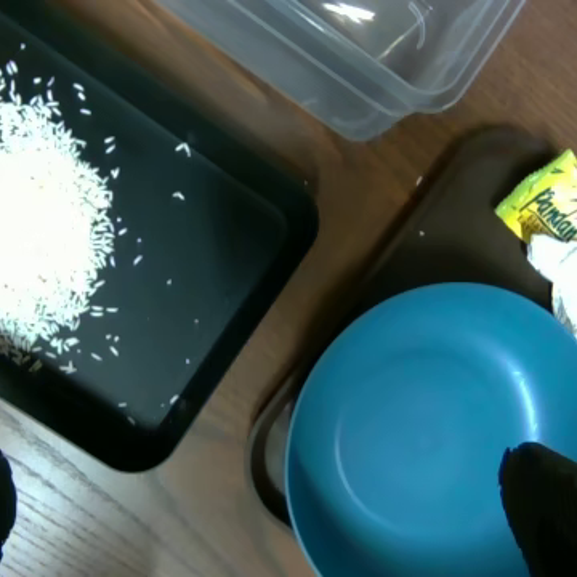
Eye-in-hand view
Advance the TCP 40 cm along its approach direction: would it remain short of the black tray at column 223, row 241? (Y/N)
N

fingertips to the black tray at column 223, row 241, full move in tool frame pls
left 1.8 cm, down 4.3 cm and forward 23.5 cm

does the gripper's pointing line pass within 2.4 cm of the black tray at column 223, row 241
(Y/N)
N

